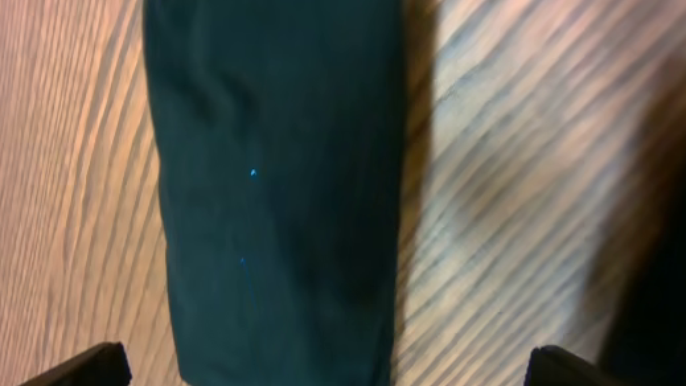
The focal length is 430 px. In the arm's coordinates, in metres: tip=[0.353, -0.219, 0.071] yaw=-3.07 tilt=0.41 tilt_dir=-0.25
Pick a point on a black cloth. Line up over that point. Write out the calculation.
Black cloth: at (275, 45)
Going straight down, the gripper lands at: (405, 244)
Offset right in the image ≈ -0.050 m
Offset up in the image ≈ 0.072 m
Image right, in the arm's axes = (cos(yaw), sin(yaw)) = (cos(-3.07), sin(-3.07)) = (-0.997, -0.072)
Image up, in the arm's axes = (-sin(yaw), cos(yaw)) = (0.072, -0.997)
Move = offset right × image right + offset up × image up = -0.050 × (-0.997, -0.072) + 0.072 × (0.072, -0.997) = (0.055, -0.068) m
New position = tip + move = (0.353, -0.219) + (0.055, -0.068) = (0.408, -0.287) m
Length of the move = √(0.055² + (-0.068)²) = 0.087 m
Lined up before the move (within 0.02 m)? 0.087 ≥ 0.02, so no
